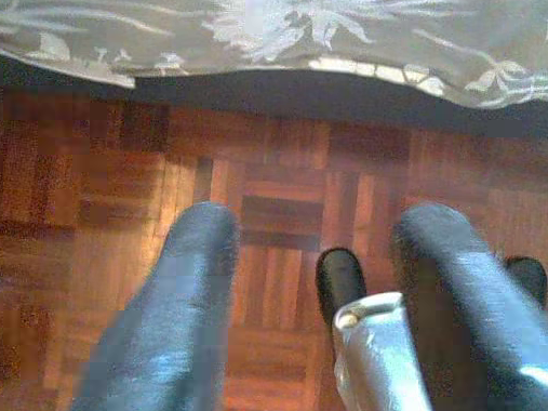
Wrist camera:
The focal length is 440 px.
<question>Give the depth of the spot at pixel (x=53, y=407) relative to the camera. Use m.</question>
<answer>0.668 m.</answer>
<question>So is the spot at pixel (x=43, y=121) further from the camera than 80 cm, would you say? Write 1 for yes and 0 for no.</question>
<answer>0</answer>
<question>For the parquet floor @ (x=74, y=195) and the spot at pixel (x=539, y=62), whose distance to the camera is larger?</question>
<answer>Looks like the parquet floor @ (x=74, y=195).</answer>
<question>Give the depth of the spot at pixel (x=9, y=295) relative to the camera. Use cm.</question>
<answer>Around 66.6 cm.</answer>
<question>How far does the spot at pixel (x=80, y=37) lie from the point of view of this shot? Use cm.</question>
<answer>That's 31.6 cm.</answer>
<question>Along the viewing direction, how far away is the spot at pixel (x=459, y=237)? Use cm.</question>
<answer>Roughly 8.0 cm.</answer>
